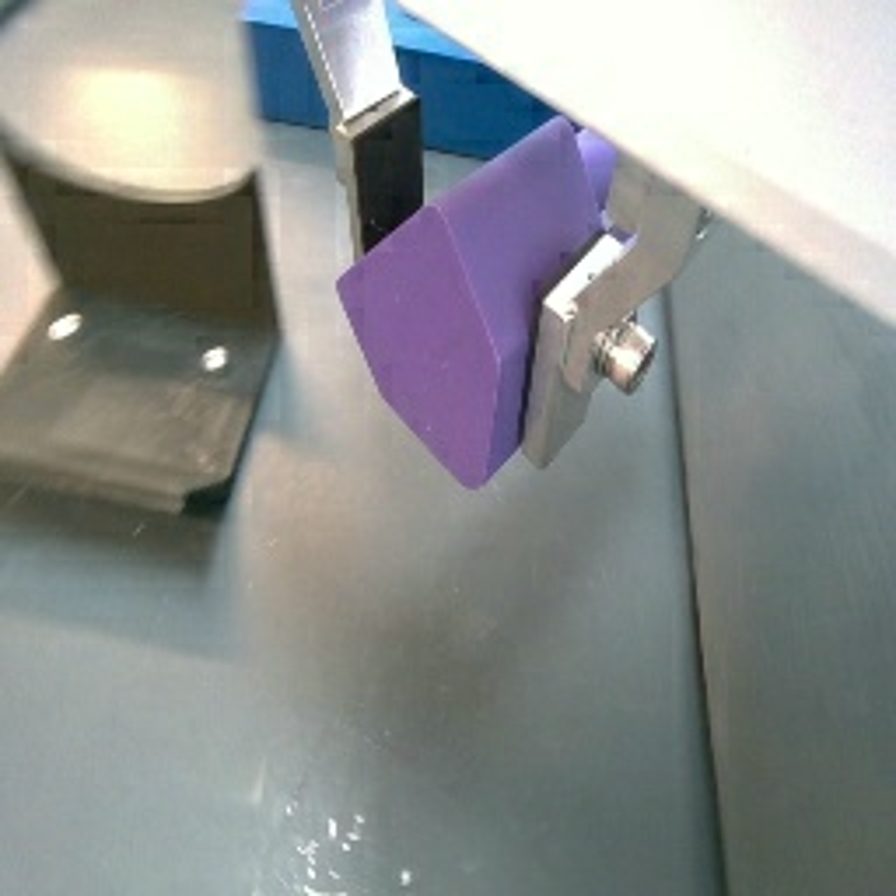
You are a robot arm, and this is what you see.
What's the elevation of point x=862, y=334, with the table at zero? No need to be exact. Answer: 0.07 m
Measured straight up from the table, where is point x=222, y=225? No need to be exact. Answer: 0.05 m
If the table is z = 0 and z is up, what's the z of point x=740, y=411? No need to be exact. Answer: 0.03 m
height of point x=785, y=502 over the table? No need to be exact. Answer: 0.04 m
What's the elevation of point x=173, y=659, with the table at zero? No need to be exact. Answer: 0.00 m
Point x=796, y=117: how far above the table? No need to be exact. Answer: 0.18 m
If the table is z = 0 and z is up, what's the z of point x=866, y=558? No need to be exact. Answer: 0.05 m
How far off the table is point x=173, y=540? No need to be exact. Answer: 0.00 m
